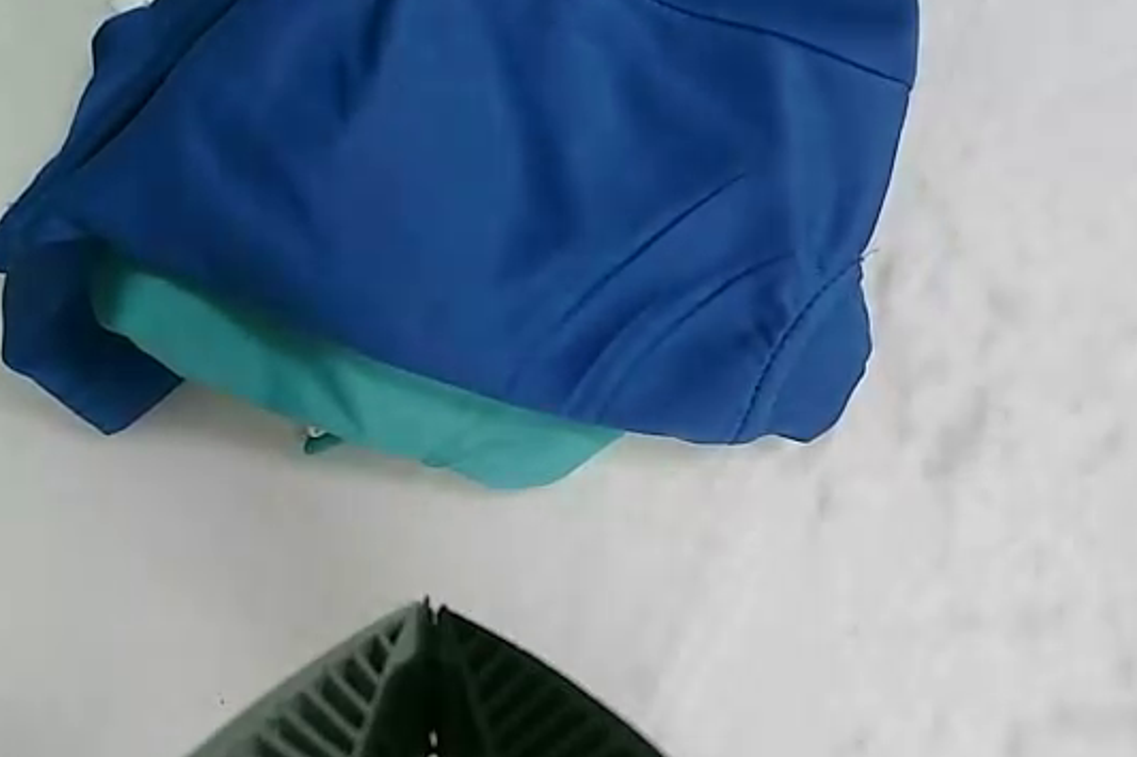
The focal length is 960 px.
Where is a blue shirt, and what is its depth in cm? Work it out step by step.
Position in the image: (489, 180)
Edges: (24, 192), (884, 192)
Apparent size = 884 - 24 = 860 px
Physical size ≈ 22.8 cm
Depth = focal length * physical size / apparent size = 960 * 22.8 / 860 = 25.5 cm
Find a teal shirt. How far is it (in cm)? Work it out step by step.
Position in the image: (385, 399)
Edges: (93, 310), (564, 476)
Apparent size = sqrt((564 - 93)^2 + (476 - 310)^2) = 499 px
Physical size ≈ 13.8 cm
Depth = focal length * physical size / apparent size = 960 * 13.8 / 499 = 26.5 cm
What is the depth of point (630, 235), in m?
0.25
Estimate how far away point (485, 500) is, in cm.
29.7
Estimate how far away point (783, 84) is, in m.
0.25
